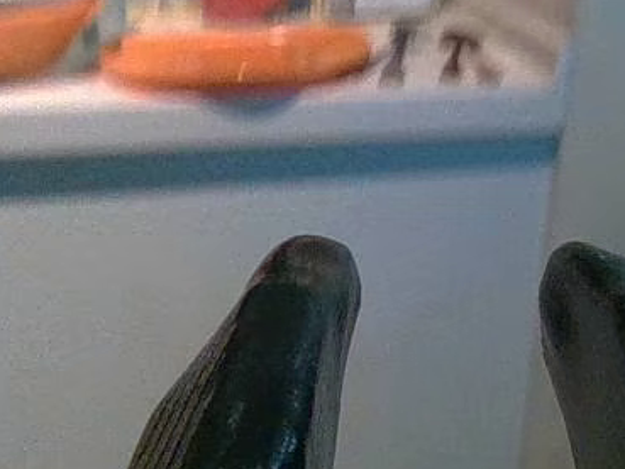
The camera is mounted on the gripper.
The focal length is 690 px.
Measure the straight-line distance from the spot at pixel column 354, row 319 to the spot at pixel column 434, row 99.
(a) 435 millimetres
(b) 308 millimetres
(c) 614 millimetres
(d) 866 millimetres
(a)
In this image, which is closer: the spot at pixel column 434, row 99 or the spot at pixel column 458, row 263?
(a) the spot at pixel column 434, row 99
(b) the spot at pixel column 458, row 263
(a)
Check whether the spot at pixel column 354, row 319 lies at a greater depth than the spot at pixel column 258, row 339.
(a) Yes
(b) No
(a)
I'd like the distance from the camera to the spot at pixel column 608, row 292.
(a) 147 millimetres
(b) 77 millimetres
(b)
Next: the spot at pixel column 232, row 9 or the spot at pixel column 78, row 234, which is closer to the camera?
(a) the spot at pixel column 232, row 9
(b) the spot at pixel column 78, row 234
(b)
